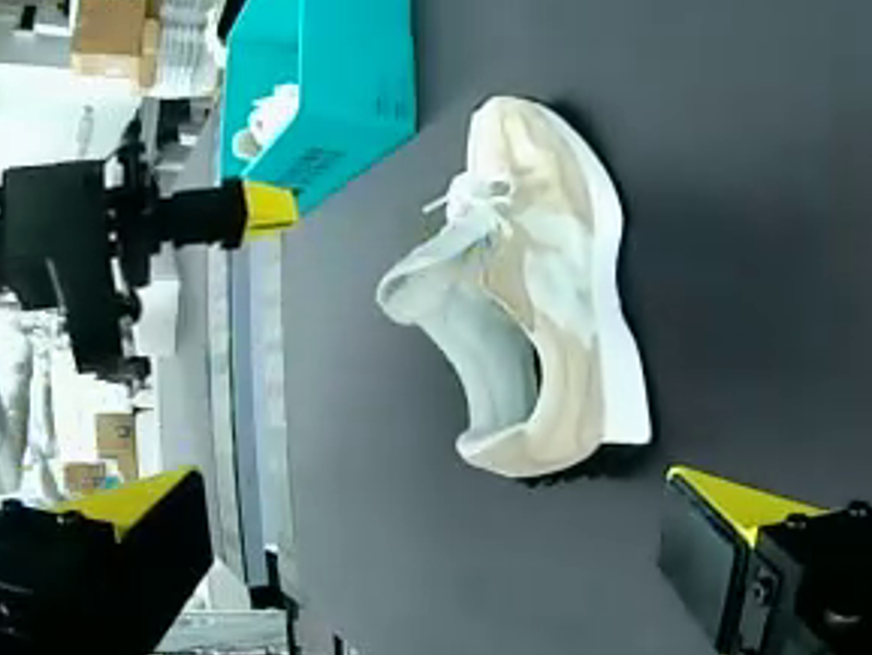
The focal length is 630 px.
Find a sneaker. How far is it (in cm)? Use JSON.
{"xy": [511, 288], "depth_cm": 38.9}
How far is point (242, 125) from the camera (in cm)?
95.9
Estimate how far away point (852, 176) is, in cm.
28.6
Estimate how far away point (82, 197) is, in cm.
29.7
